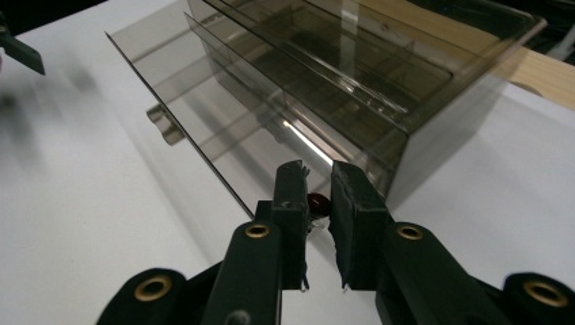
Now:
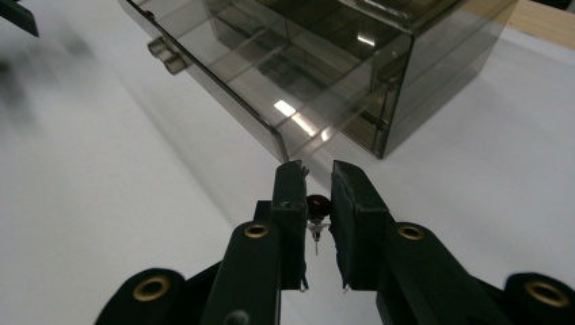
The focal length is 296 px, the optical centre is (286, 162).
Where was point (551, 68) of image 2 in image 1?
[549, 129]
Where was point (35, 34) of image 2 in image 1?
[42, 72]
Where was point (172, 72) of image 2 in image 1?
[170, 143]
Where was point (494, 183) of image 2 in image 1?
[489, 254]
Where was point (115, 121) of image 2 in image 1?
[117, 164]
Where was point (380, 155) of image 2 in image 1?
hidden
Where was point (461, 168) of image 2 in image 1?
[457, 235]
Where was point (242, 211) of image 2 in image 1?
hidden
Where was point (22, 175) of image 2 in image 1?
[23, 219]
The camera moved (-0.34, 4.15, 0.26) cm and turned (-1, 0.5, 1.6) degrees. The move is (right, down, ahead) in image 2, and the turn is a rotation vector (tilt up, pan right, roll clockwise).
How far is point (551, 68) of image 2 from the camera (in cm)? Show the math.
Match in image 1: (549, 129)
Lens distortion: small
Corrected for the turn = (549, 129) rotated by (1, -0.5, -1.6) degrees = (544, 117)
Shift in y = 117 - 68 = 49 px
Pixels from centre = 117 - 162 = -45 px
Depth = (focal length · move down - pixels from centre · move ahead) / shift = (296 · 4.15 - (-45) · 0.26) / 49 = (1228.4 - (-11.7)) / 49 = 1240.1 / 49 = 25.3 cm
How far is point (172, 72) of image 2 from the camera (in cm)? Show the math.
Match in image 1: (170, 143)
Lens distortion: small
Corrected for the turn = (170, 143) rotated by (1, -0.5, -1.6) degrees = (166, 141)
Shift in y = 141 - 72 = 69 px
Pixels from centre = 141 - 162 = -21 px
Depth = (focal length · move down - pixels from centre · move ahead) / shift = (296 · 4.15 - (-21) · 0.26) / 69 = (1228.4 - (-5.46)) / 69 = 1233.86 / 69 = 17.9 cm
